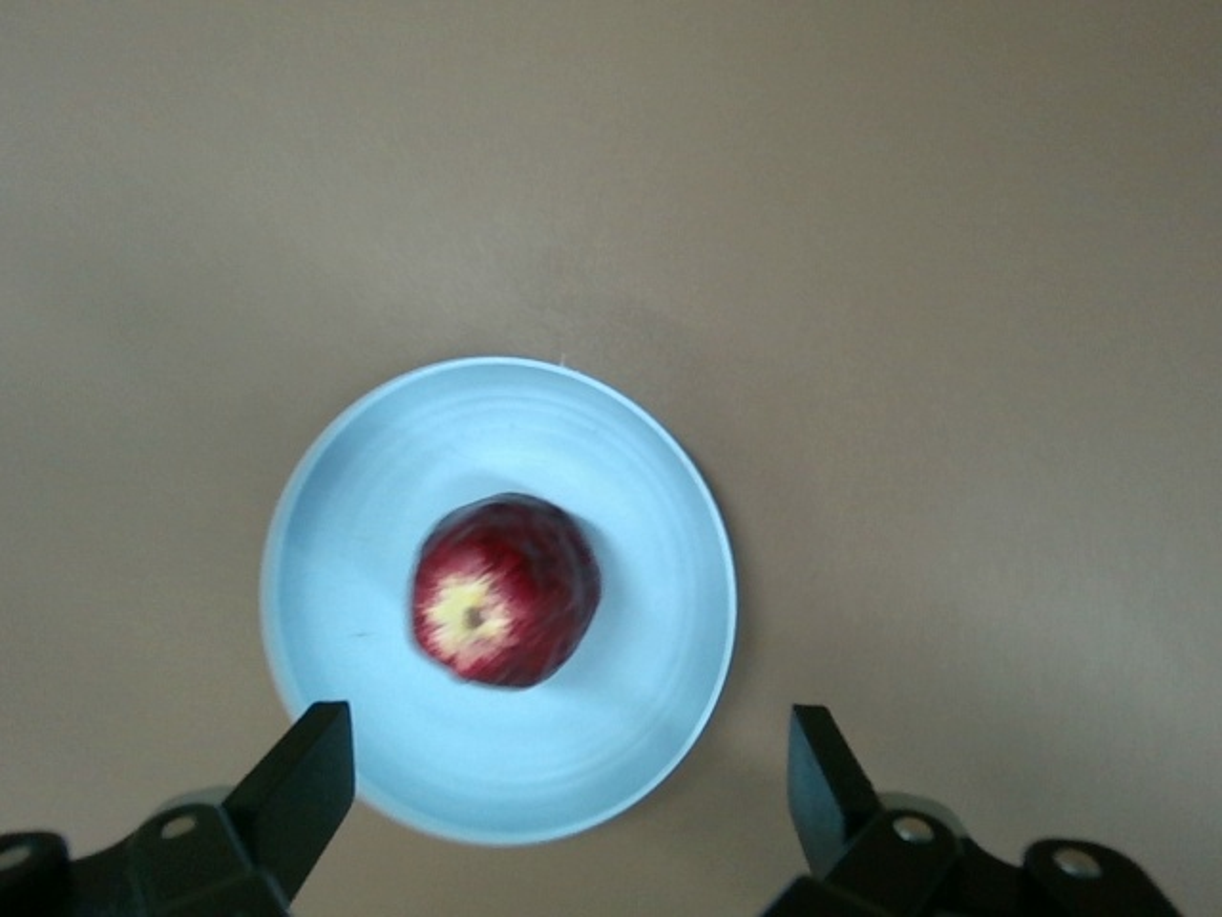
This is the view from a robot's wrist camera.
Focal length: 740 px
> With the camera at the origin and axes x right, y down, z forward, what are the coordinates of the dark red apple in centimeters?
[-3.6, 3.9, 24.0]
